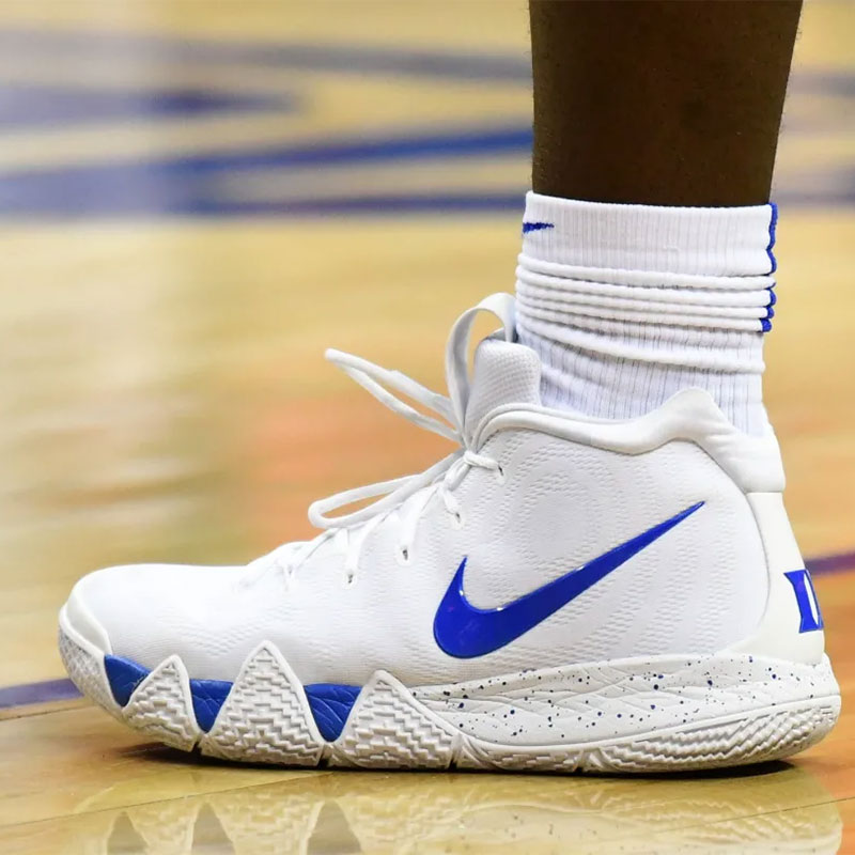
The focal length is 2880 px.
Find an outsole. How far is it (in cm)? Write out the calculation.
Pixel: (493, 712)
Edges: (84, 694), (834, 717)
Span in the image = √((834 - 84)² + (717 - 694)²) = 750 px
Actual span ≈ 30.6 cm
Depth = focal length · actual span / span in the image = 2880 · 30.6 / 750 = 117.5 cm
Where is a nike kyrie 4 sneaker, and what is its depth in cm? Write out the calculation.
Pixel: (493, 600)
Edges: (66, 648), (803, 569)
Span in the image = √((803 - 66)² + (648 - 569)²) = 741 px
Actual span ≈ 30.4 cm
Depth = focal length · actual span / span in the image = 2880 · 30.4 / 741 = 118.2 cm
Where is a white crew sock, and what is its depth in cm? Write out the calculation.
Pixel: (646, 305)
Edges: (516, 282), (767, 324)
Span in the image = √((767 - 516)² + (324 - 282)²) = 254 px
Actual span ≈ 10.4 cm
Depth = focal length · actual span / span in the image = 2880 · 10.4 / 254 = 117.9 cm
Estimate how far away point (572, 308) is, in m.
1.179
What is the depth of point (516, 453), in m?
1.182
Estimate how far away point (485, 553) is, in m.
1.182
